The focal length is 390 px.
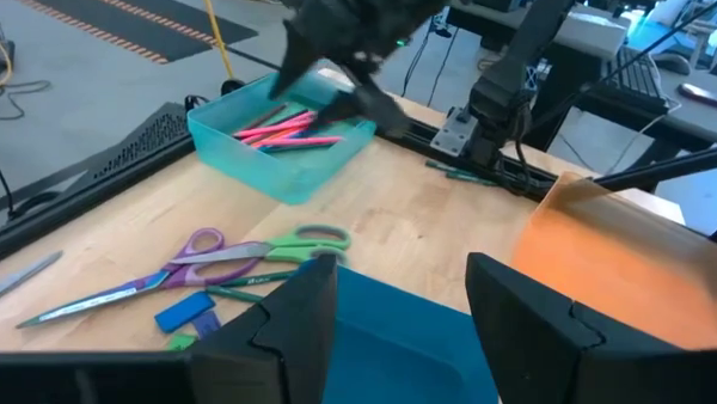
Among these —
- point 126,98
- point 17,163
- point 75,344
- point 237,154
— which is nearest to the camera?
point 75,344

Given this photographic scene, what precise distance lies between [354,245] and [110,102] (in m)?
2.232

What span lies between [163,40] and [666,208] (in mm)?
3096

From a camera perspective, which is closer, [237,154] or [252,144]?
[237,154]

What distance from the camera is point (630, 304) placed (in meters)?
0.465

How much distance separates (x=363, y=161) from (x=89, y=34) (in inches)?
118.87

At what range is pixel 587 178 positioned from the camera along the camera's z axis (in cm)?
55.3

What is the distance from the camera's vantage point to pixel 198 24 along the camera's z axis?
3.102 metres

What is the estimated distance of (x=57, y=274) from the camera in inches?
14.52

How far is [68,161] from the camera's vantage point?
1.731 metres

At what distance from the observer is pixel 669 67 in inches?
44.04

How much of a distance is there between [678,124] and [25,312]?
3.668 feet

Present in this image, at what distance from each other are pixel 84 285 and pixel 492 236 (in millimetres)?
468

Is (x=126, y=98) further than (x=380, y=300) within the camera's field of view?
Yes

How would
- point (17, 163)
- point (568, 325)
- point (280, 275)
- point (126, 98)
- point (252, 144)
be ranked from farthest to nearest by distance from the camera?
1. point (126, 98)
2. point (17, 163)
3. point (252, 144)
4. point (280, 275)
5. point (568, 325)

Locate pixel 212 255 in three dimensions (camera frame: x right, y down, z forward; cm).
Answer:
(-15.5, 5.6, 41.2)

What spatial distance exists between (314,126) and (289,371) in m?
0.343

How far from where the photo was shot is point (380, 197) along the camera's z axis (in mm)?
542

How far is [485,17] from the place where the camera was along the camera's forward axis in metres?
0.935

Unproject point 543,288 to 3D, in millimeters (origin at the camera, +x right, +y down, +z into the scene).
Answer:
(39, 18, 80)

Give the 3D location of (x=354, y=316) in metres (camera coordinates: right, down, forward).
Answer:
(-0.004, 0.110, 0.373)

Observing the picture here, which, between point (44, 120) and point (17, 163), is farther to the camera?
point (44, 120)

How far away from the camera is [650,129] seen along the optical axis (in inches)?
33.09
